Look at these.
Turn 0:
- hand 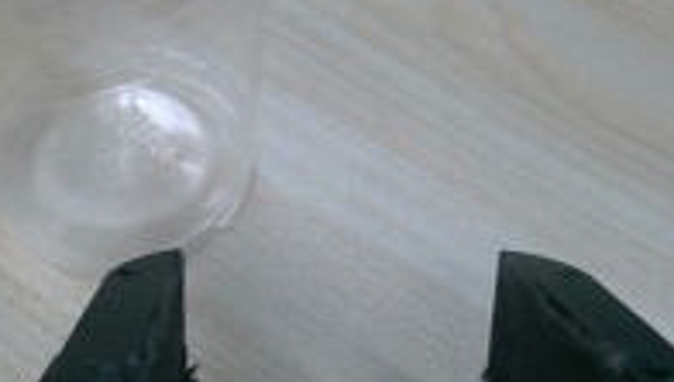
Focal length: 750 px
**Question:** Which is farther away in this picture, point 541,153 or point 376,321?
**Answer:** Measured from the camera, the farther of point 541,153 and point 376,321 is point 541,153.

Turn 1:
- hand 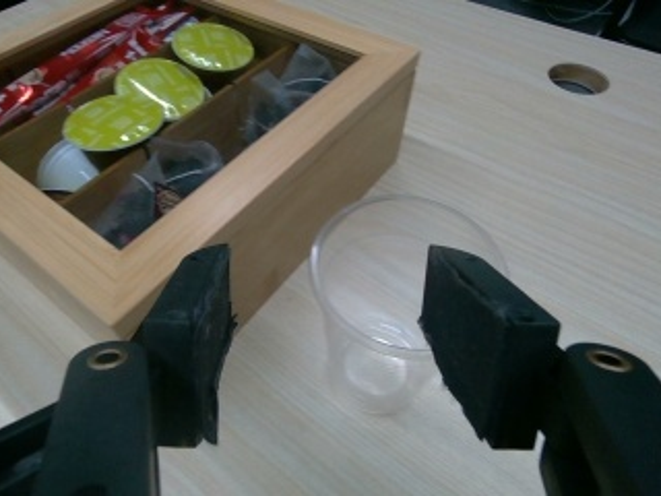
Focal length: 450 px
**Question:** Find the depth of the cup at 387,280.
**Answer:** Along the camera's viewing axis, the cup at 387,280 is 20.6 cm out.

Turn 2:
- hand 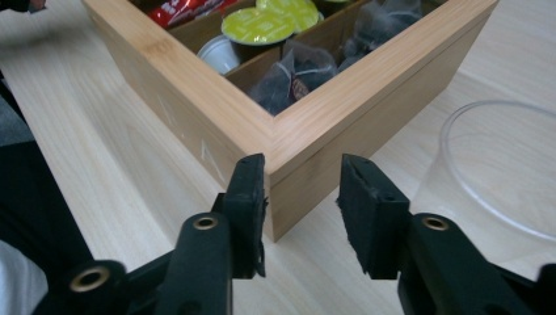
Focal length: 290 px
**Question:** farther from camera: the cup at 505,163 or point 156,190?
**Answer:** For the cup at 505,163 versus point 156,190, the deeper object is point 156,190.

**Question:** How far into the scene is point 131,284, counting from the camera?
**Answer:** Along the camera's viewing axis, point 131,284 is 6.2 cm out.

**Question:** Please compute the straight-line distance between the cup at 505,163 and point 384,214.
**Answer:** Measured point to point, the cup at 505,163 and point 384,214 are 12.4 cm apart.

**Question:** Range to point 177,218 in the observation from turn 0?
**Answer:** The range from the camera to point 177,218 in the observation from turn 0 is 12.7 cm.

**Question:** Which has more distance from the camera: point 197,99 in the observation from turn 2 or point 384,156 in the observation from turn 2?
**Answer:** As for point 384,156 in the observation from turn 2 and point 197,99 in the observation from turn 2, the farther away is point 384,156 in the observation from turn 2.

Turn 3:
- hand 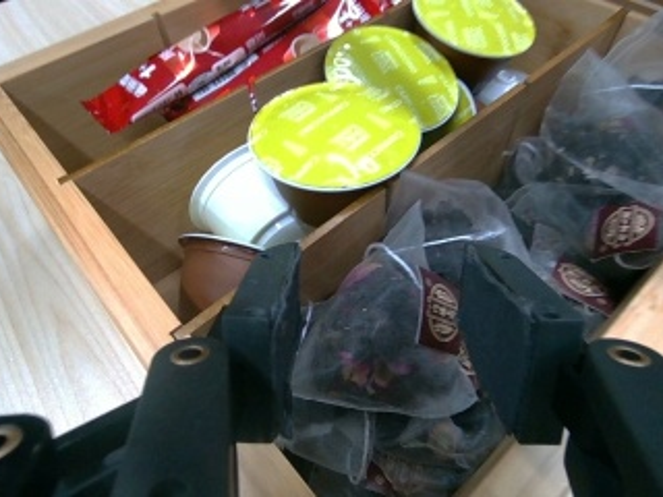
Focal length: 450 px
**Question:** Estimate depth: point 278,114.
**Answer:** The camera is separated from point 278,114 by 14.3 cm.

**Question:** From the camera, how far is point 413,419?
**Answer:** Measured from the camera, point 413,419 is 11.9 cm away.

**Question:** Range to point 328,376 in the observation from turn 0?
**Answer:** The camera sees point 328,376 in the observation from turn 0 at a depth of 11.9 cm.

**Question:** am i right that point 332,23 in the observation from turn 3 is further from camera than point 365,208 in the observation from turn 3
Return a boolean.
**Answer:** true

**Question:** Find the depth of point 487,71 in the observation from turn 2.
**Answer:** The range from the camera to point 487,71 in the observation from turn 2 is 29.5 cm.

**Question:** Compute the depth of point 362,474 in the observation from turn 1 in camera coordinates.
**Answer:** The range from the camera to point 362,474 in the observation from turn 1 is 20.8 cm.

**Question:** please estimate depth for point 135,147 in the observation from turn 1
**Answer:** Point 135,147 in the observation from turn 1 lies at roughly 22.4 cm from the camera.

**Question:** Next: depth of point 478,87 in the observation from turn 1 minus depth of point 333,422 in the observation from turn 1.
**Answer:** Seen from the camera, point 478,87 in the observation from turn 1 lies further off than point 333,422 in the observation from turn 1 by about 18.3 cm.

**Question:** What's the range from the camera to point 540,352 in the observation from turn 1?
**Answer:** In camera coordinates, point 540,352 in the observation from turn 1 has a depth of 7.4 cm.

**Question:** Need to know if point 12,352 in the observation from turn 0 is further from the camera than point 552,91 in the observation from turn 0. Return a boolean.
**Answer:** false

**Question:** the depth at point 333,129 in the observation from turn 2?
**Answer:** From the lens, point 333,129 in the observation from turn 2 is about 14.2 cm away.

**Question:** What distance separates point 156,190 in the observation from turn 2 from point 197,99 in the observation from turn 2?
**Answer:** The 3D distance between point 156,190 in the observation from turn 2 and point 197,99 in the observation from turn 2 comes to 10.1 cm.

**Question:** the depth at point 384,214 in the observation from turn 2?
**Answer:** The distance from the camera to point 384,214 in the observation from turn 2 is 7.3 cm.

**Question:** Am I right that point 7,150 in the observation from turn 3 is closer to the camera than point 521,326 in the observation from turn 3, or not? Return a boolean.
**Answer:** false

